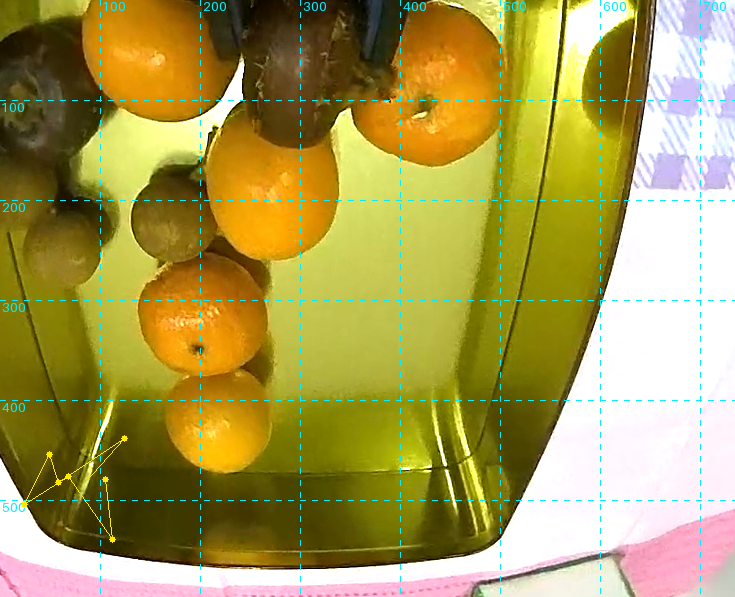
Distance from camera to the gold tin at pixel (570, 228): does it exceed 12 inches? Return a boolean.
False
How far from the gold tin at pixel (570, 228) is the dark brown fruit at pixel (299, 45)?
About 3.7 inches
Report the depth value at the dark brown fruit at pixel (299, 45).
About 3.8 inches
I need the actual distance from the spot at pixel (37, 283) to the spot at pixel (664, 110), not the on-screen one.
About 8.7 inches
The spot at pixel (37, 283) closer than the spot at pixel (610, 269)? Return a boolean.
False
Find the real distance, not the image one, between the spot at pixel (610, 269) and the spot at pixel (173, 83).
About 4.5 inches
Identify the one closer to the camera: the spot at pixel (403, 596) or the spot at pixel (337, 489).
The spot at pixel (337, 489)
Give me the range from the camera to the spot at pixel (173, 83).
About 4.6 inches
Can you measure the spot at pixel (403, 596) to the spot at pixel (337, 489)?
About 5.7 inches
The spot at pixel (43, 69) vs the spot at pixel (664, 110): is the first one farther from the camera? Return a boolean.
False
